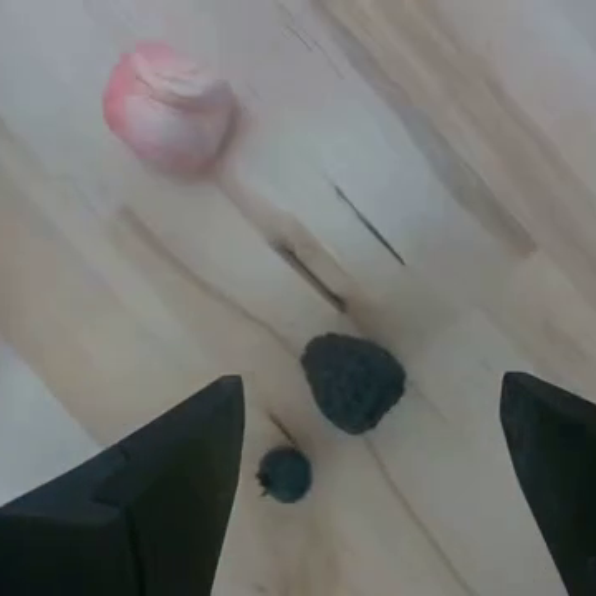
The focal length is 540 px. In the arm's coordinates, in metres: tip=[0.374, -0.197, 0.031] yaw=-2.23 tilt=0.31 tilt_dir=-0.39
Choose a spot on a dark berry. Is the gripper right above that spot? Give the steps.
Dark berry: pixel (355, 384)
Spot straight below the gripper: (373, 368)
Gap right in the image: about -0.005 m
Gap up in the image: about -0.004 m
Image right, in the arm's axes = (cos(yaw), sin(yaw)) = (cos(-2.23), sin(-2.23)) = (-0.612, -0.790)
Image up, in the arm's axes = (-sin(yaw), cos(yaw)) = (0.790, -0.612)
Move = gap right * image right + gap up * image up = -0.005 * (-0.612, -0.790) + (-0.004) * (0.790, -0.612) = (0.000, 0.006) m
Target = tip + move = (0.374, -0.197) + (0.000, 0.006) = (0.374, -0.191) m
Distance to move = sqrt(0.000^2 + 0.006^2) = 0.006 m
Lined up (within 0.02 m)? 0.006 < 0.02, so yes
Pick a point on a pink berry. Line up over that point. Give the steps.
Pink berry: pixel (171, 108)
Spot straight below the gripper: (373, 368)
Gap right in the image: about -0.048 m
Gap up in the image: about 0.062 m
Image right, in the arm's axes = (cos(yaw), sin(yaw)) = (cos(-2.23), sin(-2.23)) = (-0.612, -0.790)
Image up, in the arm's axes = (-sin(yaw), cos(yaw)) = (0.790, -0.612)
Move = gap right * image right + gap up * image up = -0.048 * (-0.612, -0.790) + 0.062 * (0.790, -0.612) = (0.078, 0.000) m
Target = tip + move = (0.374, -0.197) + (0.078, 0.000) = (0.452, -0.197) m
Distance to move = sqrt(0.078^2 + 0.000^2) = 0.078 m
Already lined up (within 0.02 m)? 0.078 >= 0.02, so no
